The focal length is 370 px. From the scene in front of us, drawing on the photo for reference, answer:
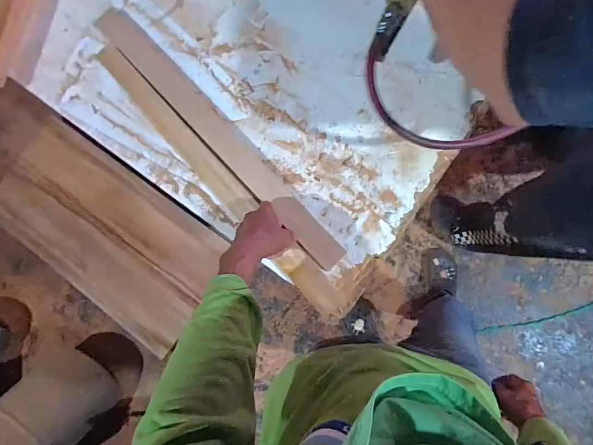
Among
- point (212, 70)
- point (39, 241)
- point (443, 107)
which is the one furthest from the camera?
point (39, 241)

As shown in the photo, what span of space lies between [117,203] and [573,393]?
6.269ft

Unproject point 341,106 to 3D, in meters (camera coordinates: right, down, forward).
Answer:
(0.086, -0.218, 0.686)

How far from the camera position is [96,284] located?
1.576 m

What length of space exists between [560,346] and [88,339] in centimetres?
189.1

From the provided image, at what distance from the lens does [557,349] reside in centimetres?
126.0

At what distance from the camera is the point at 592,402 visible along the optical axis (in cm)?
120.0

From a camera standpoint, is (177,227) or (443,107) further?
(177,227)

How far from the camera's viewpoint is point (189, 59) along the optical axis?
751 millimetres

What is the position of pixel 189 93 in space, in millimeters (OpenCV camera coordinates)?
(-206, -249, 733)

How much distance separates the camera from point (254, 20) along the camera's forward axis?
0.746m

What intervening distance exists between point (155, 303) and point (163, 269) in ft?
0.483

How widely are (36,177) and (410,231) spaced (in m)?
1.507

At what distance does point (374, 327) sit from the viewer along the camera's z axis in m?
1.371

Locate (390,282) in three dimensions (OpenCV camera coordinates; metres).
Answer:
(0.367, 0.234, 1.397)

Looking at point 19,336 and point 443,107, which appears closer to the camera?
point 443,107

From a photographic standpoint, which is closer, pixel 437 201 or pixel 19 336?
pixel 437 201

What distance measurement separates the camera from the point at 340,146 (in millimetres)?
678

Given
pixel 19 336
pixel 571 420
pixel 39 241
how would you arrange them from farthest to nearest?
pixel 19 336 → pixel 39 241 → pixel 571 420

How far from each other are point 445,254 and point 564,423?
70.1 centimetres

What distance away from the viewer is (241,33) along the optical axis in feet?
2.450

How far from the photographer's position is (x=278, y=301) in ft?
4.837

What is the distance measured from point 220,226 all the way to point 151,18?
0.456 meters
